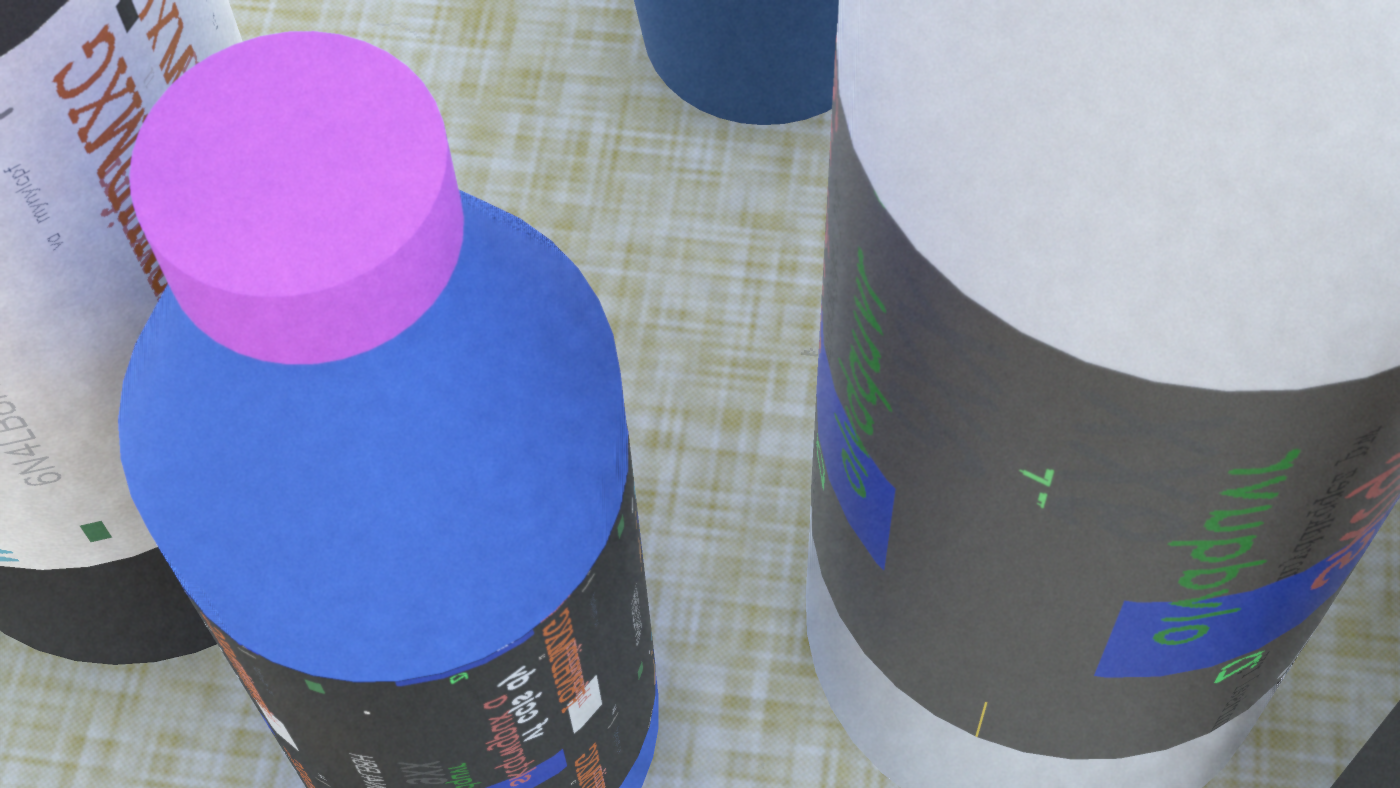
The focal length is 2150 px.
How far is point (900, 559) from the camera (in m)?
0.268
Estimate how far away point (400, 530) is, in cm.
22.6
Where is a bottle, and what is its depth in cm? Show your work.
Location: (383, 436)
Edge pixels: (120, 449), (622, 391)
Apparent size = sqrt((622 - 120)**2 + (449 - 391)**2) = 505 px
Physical size ~ 5.6 cm
Depth = focal length * physical size / apparent size = 2150 * 5.6 / 505 = 23.8 cm
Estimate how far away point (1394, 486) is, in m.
0.240
